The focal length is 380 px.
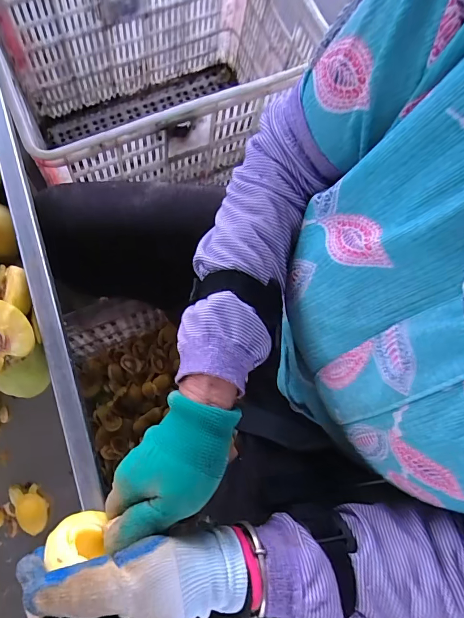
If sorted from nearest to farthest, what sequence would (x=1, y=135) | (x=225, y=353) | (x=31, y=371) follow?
(x=225, y=353), (x=31, y=371), (x=1, y=135)

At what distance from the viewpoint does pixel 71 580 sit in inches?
7.23

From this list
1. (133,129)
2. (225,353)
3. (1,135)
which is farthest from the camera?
(133,129)

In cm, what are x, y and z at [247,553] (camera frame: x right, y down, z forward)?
(0.9, 16.2, 24.2)

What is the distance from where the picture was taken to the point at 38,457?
352 mm

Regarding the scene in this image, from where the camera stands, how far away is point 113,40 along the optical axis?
767mm

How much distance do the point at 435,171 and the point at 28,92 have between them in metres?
0.833

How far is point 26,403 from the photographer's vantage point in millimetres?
358

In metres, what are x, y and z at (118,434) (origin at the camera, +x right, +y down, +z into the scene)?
(-0.210, 0.232, 0.648)

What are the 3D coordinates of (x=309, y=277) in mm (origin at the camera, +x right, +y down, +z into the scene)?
(51, -19, 294)

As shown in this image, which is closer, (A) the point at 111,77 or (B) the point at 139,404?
(B) the point at 139,404

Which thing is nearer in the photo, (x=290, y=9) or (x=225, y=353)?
(x=225, y=353)

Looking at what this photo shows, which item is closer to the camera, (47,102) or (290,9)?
(290,9)

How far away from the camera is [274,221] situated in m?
0.309

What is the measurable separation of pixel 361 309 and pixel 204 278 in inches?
4.64

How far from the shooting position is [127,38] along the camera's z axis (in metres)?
0.770

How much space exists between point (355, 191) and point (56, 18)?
0.722m

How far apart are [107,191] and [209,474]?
0.333 meters

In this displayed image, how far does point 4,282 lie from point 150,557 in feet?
0.981

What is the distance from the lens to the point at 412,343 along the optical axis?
0.241 m

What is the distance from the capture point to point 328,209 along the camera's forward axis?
0.286m

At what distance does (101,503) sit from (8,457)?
0.417ft

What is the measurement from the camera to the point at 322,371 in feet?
0.975
